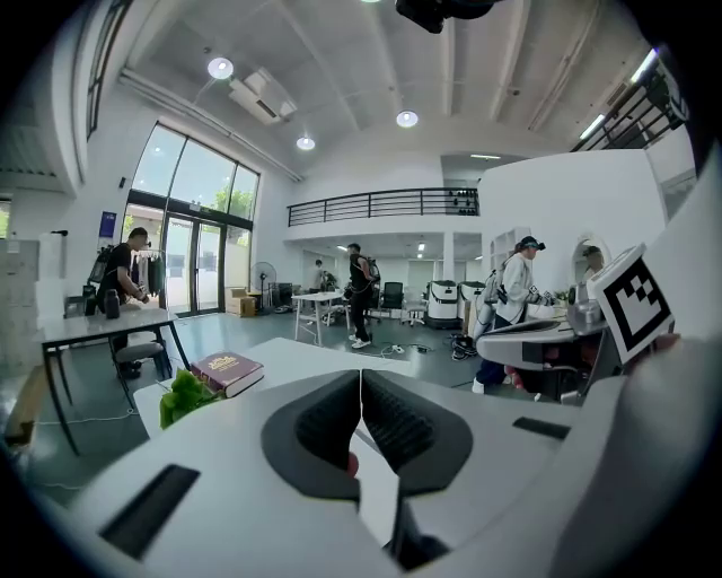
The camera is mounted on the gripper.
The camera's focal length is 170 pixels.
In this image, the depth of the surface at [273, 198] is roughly 4.86 m.
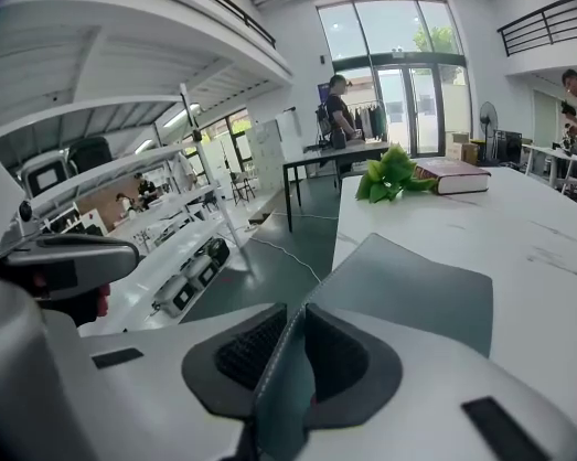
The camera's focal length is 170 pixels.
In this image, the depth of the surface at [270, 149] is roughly 3.81 m.
